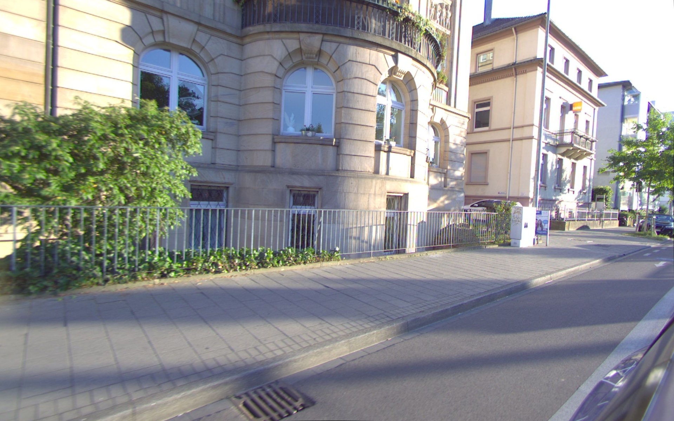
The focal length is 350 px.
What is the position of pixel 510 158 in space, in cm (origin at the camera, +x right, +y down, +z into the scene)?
(1160, -300, 2275)

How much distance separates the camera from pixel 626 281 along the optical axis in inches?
285

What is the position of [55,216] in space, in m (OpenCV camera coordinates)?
(-3.85, 0.14, 4.84)

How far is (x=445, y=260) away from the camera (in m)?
8.24

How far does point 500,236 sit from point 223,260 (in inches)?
461

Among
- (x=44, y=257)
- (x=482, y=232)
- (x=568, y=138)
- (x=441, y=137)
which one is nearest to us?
(x=44, y=257)

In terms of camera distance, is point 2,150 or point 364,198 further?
point 364,198

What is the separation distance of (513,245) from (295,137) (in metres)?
7.83

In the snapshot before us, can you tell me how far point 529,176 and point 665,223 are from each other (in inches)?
349

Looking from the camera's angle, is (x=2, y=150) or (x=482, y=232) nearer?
(x=2, y=150)

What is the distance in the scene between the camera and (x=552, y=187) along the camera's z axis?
23.7 meters

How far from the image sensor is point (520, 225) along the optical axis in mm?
11815

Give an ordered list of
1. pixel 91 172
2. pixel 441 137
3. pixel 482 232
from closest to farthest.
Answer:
pixel 91 172 < pixel 482 232 < pixel 441 137

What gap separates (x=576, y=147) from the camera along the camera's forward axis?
970 inches

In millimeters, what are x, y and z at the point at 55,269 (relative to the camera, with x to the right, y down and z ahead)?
(-3422, 757, 4306)

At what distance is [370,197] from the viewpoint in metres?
9.41

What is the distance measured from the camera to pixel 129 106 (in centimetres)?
473

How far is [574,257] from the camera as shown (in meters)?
9.78

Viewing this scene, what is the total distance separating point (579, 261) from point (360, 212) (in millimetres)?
5843

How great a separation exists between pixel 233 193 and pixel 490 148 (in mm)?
19905

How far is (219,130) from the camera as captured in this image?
9211mm

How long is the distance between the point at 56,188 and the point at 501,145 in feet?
79.2

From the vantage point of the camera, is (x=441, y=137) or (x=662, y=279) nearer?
(x=662, y=279)
